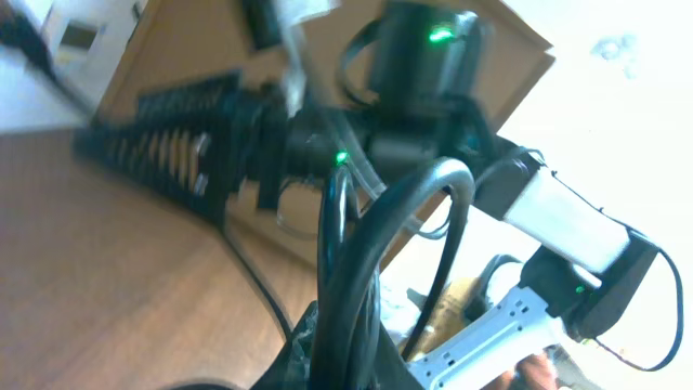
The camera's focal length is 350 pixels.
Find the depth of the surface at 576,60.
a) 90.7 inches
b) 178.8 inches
a
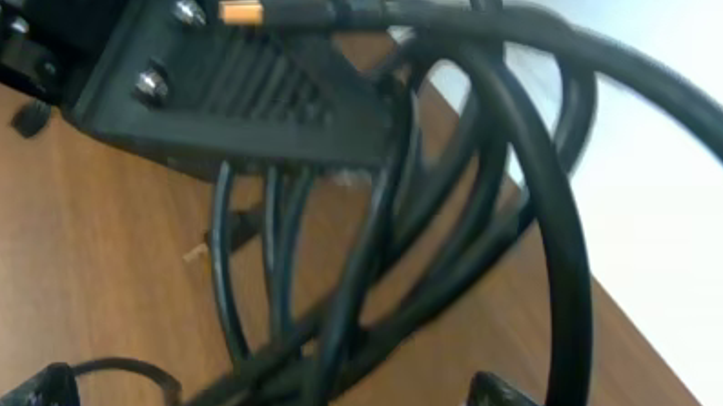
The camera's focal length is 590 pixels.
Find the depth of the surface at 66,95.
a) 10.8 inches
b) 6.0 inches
b
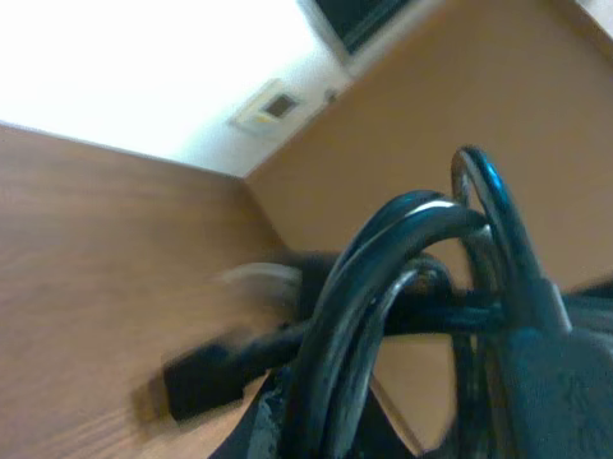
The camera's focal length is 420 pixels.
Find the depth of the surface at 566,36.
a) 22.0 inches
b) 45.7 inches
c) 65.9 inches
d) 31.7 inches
d
